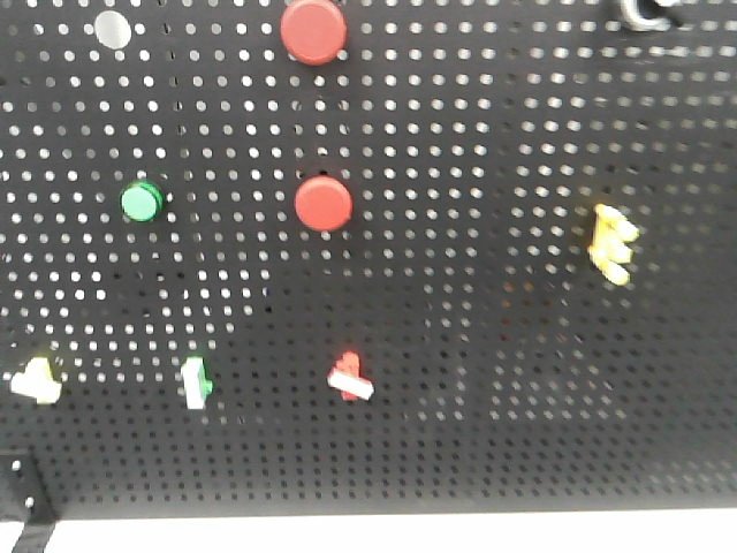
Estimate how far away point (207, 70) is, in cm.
37.0
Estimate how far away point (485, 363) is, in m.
0.479
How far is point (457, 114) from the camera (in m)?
0.387
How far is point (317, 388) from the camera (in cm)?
48.6
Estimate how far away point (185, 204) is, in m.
0.409
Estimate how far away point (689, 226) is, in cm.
42.9
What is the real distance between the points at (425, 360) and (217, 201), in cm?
21.2
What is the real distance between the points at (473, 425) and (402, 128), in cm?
27.3
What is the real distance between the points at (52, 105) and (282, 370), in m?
0.257
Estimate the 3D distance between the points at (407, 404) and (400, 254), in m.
0.145
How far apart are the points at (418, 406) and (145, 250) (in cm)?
26.0
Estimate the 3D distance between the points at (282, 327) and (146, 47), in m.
0.222
